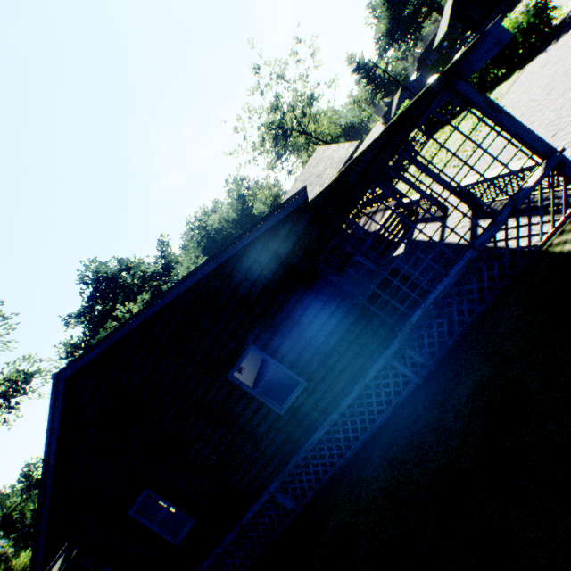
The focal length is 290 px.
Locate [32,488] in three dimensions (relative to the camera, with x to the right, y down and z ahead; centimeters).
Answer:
(-4347, 3488, 4906)

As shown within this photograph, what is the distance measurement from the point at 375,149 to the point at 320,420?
5.86m

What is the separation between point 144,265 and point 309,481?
1814 inches

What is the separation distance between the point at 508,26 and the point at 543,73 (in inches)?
208

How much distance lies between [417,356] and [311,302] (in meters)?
2.60

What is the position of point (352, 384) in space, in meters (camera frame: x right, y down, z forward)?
(1.52, 2.25, 6.46)

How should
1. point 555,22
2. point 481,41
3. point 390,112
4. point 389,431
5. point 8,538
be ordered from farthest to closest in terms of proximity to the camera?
point 390,112, point 8,538, point 555,22, point 389,431, point 481,41

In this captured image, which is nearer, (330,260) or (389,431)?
(389,431)

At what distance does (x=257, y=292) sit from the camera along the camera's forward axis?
623 centimetres

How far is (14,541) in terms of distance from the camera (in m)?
43.4

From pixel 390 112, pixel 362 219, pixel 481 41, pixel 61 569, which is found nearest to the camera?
pixel 481 41

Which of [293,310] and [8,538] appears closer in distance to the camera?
[293,310]

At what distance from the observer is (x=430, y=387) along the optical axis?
235 inches

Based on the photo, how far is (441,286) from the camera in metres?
5.87

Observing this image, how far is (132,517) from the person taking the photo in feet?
25.3

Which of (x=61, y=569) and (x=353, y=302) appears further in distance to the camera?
(x=61, y=569)

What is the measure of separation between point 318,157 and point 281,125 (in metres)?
27.6

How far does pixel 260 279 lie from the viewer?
618 cm

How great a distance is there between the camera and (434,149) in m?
20.3

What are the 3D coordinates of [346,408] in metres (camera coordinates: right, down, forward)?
(1.43, 2.87, 6.67)

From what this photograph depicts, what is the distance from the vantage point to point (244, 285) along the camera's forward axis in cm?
623

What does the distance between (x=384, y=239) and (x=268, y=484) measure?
46.3 feet

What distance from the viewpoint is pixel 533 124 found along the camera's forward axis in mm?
9336
